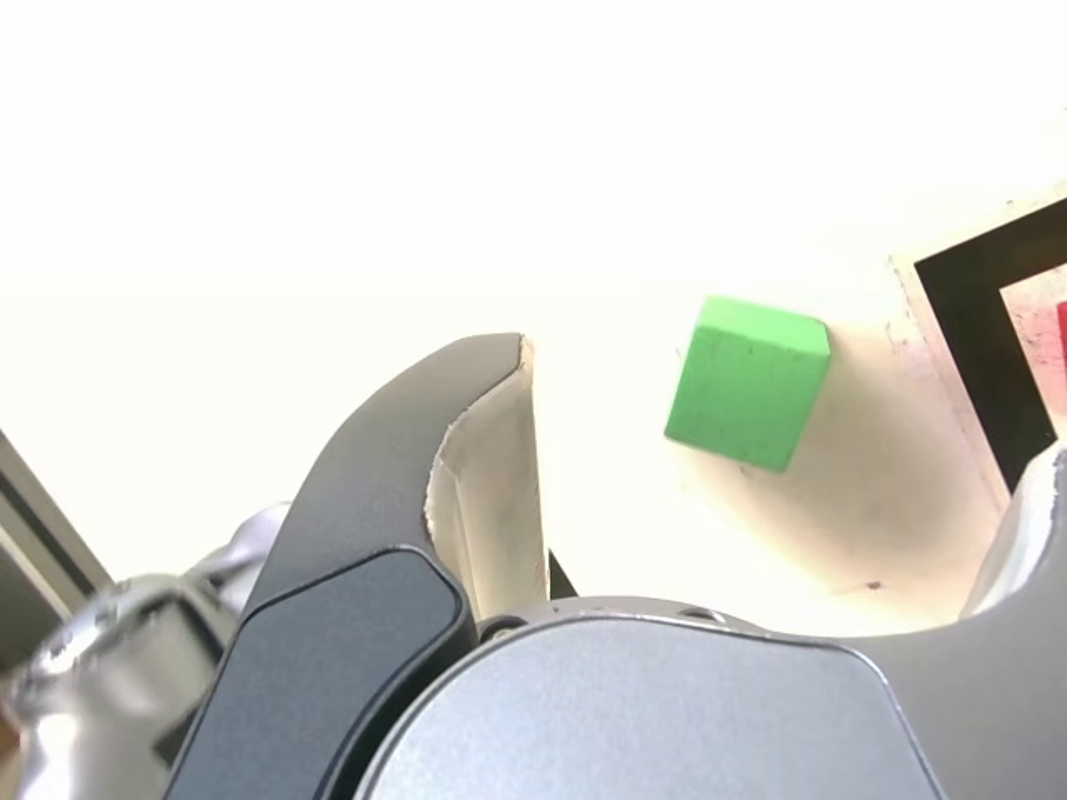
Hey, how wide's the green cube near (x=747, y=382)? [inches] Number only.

1.6

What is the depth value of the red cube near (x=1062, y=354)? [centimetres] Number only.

19.9

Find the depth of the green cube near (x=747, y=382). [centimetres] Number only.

19.3

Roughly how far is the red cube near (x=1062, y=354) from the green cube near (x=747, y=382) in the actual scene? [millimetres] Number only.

101

